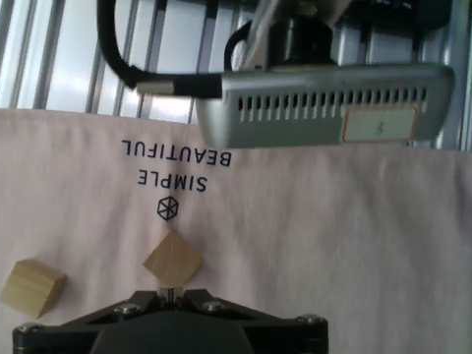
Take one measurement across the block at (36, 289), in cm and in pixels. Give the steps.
Real span ≈ 3.6 cm
Edges: (9, 277), (56, 299)
Span in the image = √((56 - 9)² + (299 - 277)²) = 52 px
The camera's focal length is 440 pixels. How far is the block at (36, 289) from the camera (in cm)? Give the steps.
Depth = focal length · real span / span in the image = 440 · 3.6 / 52 = 30.5 cm
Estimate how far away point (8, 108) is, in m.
0.33
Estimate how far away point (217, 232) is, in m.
0.33
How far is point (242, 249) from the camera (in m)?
0.33
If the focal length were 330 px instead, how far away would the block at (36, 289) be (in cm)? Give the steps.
Depth = focal length · real span / span in the image = 330 · 3.6 / 52 = 22.8 cm
